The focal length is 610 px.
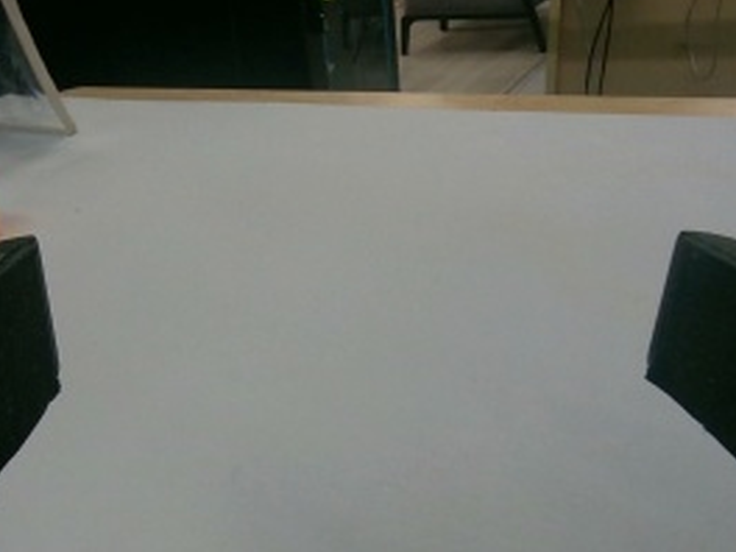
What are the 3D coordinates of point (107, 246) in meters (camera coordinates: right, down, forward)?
(-0.144, -0.016, 0.322)

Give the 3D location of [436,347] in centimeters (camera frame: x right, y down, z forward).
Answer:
(2.4, 2.6, 22.6)

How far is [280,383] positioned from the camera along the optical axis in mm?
217

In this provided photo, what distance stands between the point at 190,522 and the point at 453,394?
9.1 centimetres

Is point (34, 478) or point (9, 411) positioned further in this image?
point (34, 478)

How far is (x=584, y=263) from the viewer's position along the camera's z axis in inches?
10.34

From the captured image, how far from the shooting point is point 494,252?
0.911 feet

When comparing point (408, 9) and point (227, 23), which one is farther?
point (408, 9)

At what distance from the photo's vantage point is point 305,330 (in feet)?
0.795

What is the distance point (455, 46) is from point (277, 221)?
11.786 ft

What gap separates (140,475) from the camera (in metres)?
0.185

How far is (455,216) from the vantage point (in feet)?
1.025

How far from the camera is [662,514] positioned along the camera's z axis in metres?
0.161

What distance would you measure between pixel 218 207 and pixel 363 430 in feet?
0.654

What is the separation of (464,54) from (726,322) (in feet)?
11.790

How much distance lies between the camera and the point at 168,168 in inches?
16.30

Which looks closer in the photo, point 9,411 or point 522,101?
point 9,411

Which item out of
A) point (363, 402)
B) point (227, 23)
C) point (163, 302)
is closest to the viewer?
point (363, 402)

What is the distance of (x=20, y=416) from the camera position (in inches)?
2.92

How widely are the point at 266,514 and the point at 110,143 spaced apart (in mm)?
399

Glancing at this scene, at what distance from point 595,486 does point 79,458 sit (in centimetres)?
15.8

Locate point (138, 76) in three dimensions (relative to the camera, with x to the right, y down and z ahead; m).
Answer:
(-0.518, -0.449, 1.313)

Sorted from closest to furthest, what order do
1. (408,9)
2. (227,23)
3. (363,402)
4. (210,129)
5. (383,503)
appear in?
(383,503) < (363,402) < (210,129) < (227,23) < (408,9)
